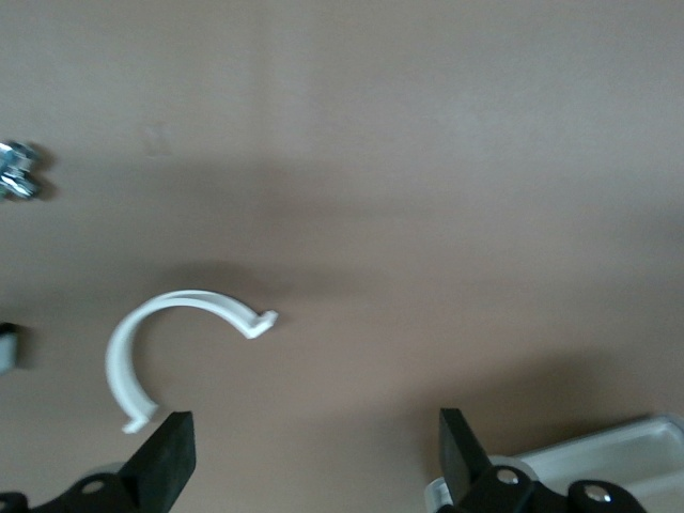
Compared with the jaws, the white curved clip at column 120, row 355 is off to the left.
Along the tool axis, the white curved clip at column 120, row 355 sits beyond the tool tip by 24.1 cm.
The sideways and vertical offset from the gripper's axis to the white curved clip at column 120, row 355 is 21.4 cm to the left and 5.3 cm down.
